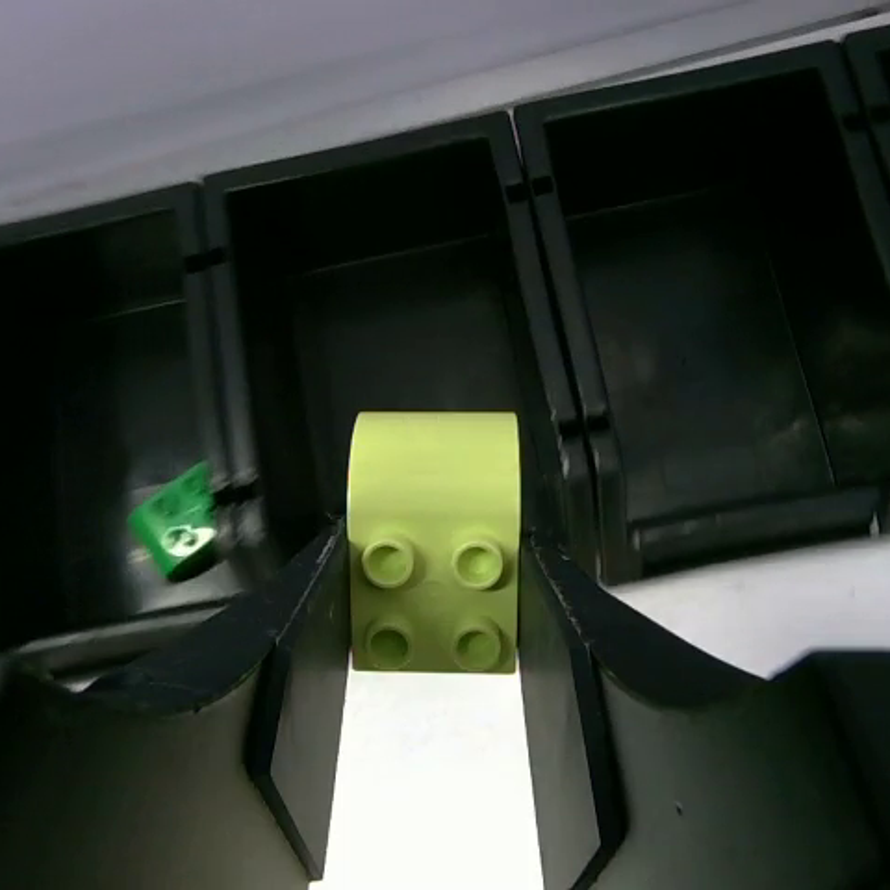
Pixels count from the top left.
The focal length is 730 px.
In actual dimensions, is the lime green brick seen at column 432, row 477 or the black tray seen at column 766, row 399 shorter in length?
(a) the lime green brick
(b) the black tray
a
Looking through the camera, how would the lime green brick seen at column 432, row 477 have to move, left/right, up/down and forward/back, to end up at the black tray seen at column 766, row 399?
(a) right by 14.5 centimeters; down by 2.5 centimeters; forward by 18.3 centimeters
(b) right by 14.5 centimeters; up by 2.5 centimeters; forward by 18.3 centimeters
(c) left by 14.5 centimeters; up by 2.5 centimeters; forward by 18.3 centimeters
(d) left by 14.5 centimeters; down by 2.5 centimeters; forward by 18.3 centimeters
b
